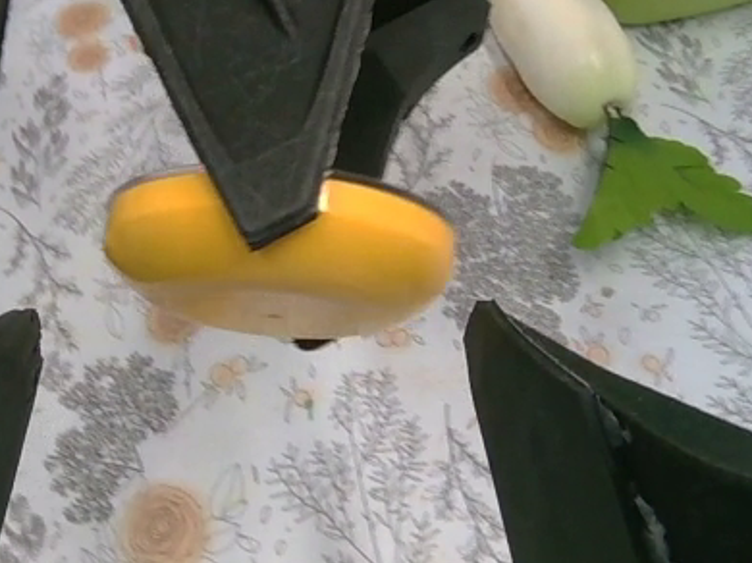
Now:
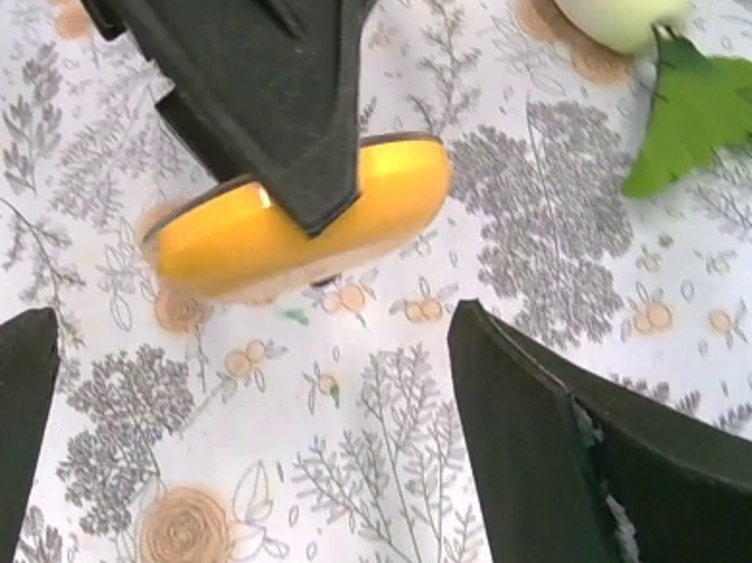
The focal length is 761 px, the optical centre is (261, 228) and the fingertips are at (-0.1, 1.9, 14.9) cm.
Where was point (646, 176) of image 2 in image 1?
[593, 230]
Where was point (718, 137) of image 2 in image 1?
[655, 204]
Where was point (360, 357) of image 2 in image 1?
[333, 376]
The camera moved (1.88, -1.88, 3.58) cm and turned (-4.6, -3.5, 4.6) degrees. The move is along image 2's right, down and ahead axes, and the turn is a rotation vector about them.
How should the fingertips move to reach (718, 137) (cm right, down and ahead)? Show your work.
Same point in image 1: (655, 204)
Lens distortion: small
Without the rotation = (655, 204) rotated by (4.6, 3.5, -4.6) degrees = (713, 106)
Shift in y = 106 - 137 = -31 px
Pixels from centre = 106 - 228 = -122 px
Depth = (focal length × move down - pixels from centre × move ahead) / shift = (761 × (-1.88) - (-122) × 3.58) / (-31) = (-1430.68 - (-436.76)) / (-31) = -993.92 / (-31) = 32.1 cm
Right of the camera ≈ 19.6 cm
Down from the camera ≈ -3.8 cm
Offset = (right, down, depth) - fingertips = (19.6, -3.8, 32.1) - (-0.1, 1.9, 14.9) = (19.7, -5.7, 17.2) cm
If I closed now, would that point be between the fingertips? no
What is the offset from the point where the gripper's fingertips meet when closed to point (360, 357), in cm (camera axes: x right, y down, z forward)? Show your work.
Same point in image 1: (333, 376)
Lens distortion: small
Without the rotation = (333, 376) rotated by (4.6, 3.5, -4.6) degrees = (388, 306)
Shift in y = 306 - 357 = -51 px
Pixels from centre = 306 - 228 = 78 px
Depth = (focal length × move down - pixels from centre × move ahead) / shift = (761 × (-1.88) - 78 × 3.58) / (-51) = (-1430.68 - 279.24) / (-51) = -1709.92 / (-51) = 33.5 cm
Right of the camera = (x - centre x) × depth / focal length = (360 - 261) × 33.5 / 761 = 4.4 cm
Down from the camera = (y - centre y) × depth / focal length = (357 - 228) × 33.5 / 761 = 5.7 cm
Offset = (right, down, depth) - fingertips = (4.4, 5.7, 33.5) - (-0.1, 1.9, 14.9) = (4.5, 3.8, 18.6) cm
If I closed now, would that point be between the fingertips? no
